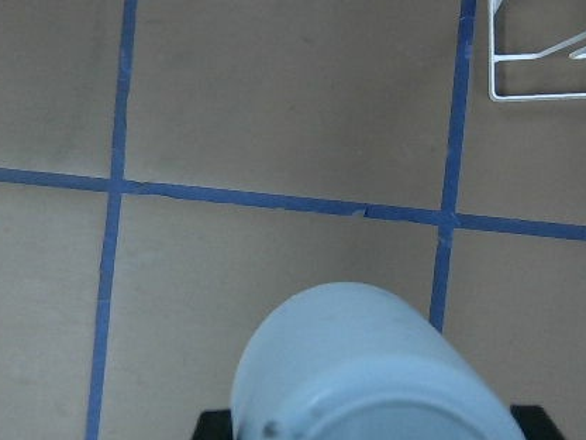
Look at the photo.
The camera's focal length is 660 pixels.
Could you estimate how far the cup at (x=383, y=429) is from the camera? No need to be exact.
The camera is 5 in from the cup at (x=383, y=429).
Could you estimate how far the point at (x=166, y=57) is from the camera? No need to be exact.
The camera is 19 in from the point at (x=166, y=57).
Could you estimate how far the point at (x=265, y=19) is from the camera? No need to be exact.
The camera is 18 in from the point at (x=265, y=19).
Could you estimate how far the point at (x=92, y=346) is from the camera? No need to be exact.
The camera is 19 in from the point at (x=92, y=346).
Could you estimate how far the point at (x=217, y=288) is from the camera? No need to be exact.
The camera is 19 in from the point at (x=217, y=288).
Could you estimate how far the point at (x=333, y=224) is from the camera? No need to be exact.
The camera is 18 in from the point at (x=333, y=224).
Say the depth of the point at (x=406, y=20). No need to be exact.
It's 17 in away.
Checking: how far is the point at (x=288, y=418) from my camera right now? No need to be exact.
5 in, roughly.
